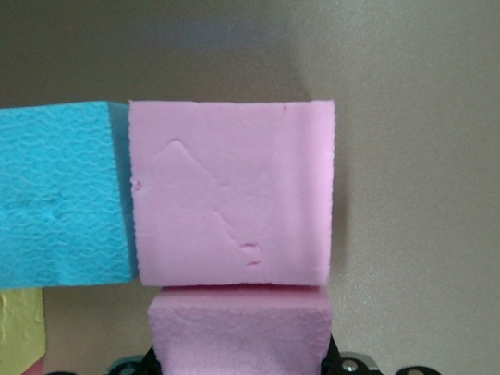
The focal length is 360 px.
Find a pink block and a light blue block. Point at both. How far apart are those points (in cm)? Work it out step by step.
Pink block: pixel (237, 356), depth ≈ 11.7 cm
Light blue block: pixel (49, 195), depth ≈ 11.3 cm
Gap across the image ≈ 8.0 cm
Depth gap = 11.7 − 11.3 = 0.4 cm
Straight-line distance = √(gap across the image² + depth gap²) = √(8.0² + 0.4²) = 8.0 cm
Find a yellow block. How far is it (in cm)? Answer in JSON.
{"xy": [6, 332], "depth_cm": 15.9}
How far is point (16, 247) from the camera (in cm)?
11.6
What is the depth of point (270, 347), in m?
0.116
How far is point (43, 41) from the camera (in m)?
0.166
